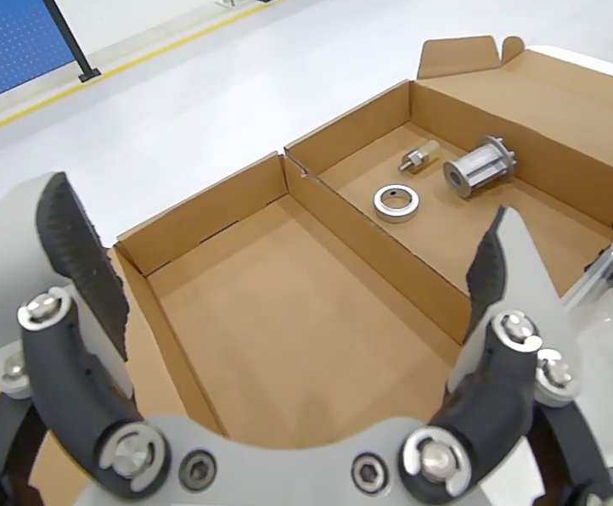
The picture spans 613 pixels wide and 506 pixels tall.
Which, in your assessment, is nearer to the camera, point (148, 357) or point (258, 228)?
point (148, 357)

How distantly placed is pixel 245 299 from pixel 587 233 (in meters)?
0.352

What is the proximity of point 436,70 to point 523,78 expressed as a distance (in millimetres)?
140

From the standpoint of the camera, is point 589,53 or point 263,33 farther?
point 263,33

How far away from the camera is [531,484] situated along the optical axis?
297 mm

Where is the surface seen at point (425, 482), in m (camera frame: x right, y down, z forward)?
(0.017, 0.032, 0.063)

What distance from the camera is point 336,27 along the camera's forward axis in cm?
232.2

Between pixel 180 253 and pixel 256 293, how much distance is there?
11.0 centimetres

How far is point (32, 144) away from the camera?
78.65 inches

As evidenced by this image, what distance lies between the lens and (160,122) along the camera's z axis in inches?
76.62

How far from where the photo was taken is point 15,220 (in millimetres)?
81

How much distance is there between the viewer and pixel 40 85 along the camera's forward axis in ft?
7.920

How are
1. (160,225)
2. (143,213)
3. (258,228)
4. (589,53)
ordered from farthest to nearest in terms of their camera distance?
1. (589,53)
2. (143,213)
3. (258,228)
4. (160,225)

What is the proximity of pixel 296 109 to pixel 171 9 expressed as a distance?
1.491m

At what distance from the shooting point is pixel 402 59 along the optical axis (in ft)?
6.462

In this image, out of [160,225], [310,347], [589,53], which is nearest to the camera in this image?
[310,347]

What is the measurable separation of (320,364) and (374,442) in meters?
0.316

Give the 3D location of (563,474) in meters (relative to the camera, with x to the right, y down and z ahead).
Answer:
(0.046, 0.040, 0.079)

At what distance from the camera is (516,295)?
95 mm

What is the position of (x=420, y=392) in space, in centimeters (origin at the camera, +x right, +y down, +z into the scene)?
(9.1, 11.1, 35.1)

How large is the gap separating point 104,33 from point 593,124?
2821 millimetres

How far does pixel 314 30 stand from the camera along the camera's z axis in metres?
2.341

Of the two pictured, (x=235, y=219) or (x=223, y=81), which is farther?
(x=223, y=81)
